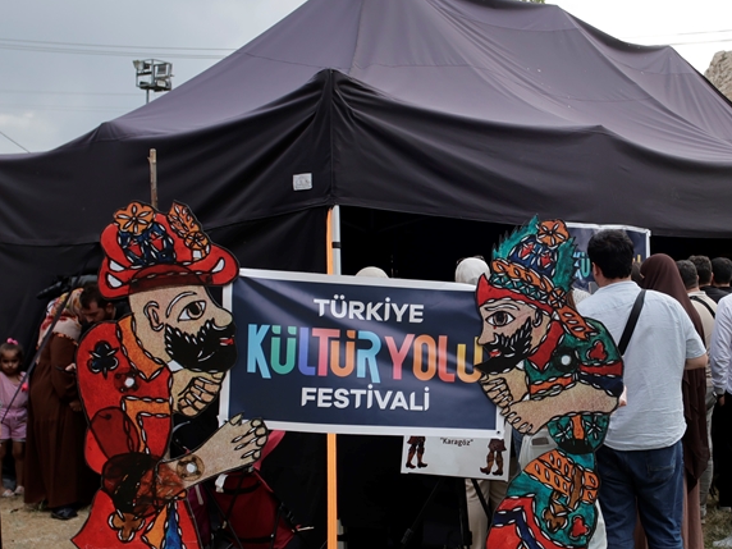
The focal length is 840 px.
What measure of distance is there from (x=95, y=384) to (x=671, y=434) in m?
2.23

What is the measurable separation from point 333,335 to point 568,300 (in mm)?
958

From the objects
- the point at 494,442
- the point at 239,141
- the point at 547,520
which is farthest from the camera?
the point at 239,141

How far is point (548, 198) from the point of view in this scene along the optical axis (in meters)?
4.85

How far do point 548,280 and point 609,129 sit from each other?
260 cm

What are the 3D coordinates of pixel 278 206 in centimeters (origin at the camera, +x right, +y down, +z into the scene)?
(-44, -35, 449)

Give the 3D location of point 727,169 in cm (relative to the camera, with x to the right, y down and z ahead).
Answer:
(257, -75, 569)

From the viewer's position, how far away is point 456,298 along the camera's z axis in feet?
11.4

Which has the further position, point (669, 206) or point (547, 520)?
point (669, 206)

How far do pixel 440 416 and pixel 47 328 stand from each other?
12.2 ft

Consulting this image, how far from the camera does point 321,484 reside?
450 cm

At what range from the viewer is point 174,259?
3.22m

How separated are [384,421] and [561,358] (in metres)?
0.76

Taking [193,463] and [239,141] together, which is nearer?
[193,463]

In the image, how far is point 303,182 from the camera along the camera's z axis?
4.30m

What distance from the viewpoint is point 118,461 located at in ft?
10.2

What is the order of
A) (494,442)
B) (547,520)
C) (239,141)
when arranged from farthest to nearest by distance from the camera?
(239,141) > (494,442) > (547,520)

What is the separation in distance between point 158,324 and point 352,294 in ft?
2.49

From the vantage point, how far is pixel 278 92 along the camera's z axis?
18.6ft

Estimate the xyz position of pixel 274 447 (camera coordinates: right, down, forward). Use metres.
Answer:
(-0.46, 0.90, 4.41)

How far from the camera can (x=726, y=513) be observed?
5453 mm

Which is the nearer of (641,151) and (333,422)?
(333,422)

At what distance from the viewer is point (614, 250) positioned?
3.34 meters
